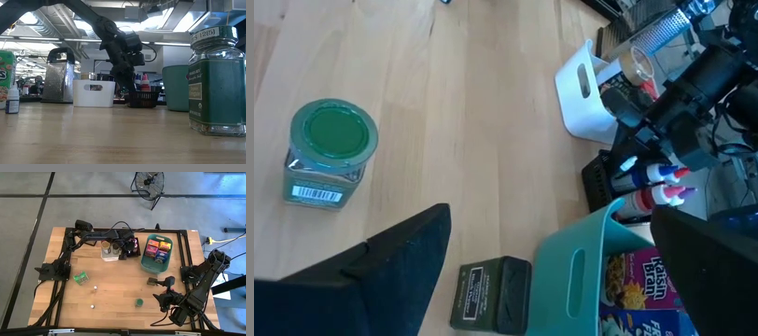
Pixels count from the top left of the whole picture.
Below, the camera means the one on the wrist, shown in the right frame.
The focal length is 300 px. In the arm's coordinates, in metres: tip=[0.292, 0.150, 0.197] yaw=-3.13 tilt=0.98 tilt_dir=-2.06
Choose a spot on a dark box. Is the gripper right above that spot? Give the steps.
Dark box: at (492, 294)
Spot straight below the gripper: (398, 274)
Offset right in the image ≈ 0.058 m
Offset up in the image ≈ -0.017 m
Image right, in the arm's axes = (cos(yaw), sin(yaw)) = (cos(-3.13), sin(-3.13)) = (-1.000, -0.012)
Image up, in the arm's axes = (-sin(yaw), cos(yaw)) = (0.012, -1.000)
Move = offset right × image right + offset up × image up = 0.058 × (-1.000, -0.012) + (-0.017) × (0.012, -1.000) = (-0.058, 0.016) m
Target = tip + move = (0.292, 0.150) + (-0.058, 0.016) = (0.234, 0.166) m
Distance to move = √((-0.058)² + 0.016²) = 0.060 m
Lined up (within 0.02 m)? 0.060 ≥ 0.02, so no
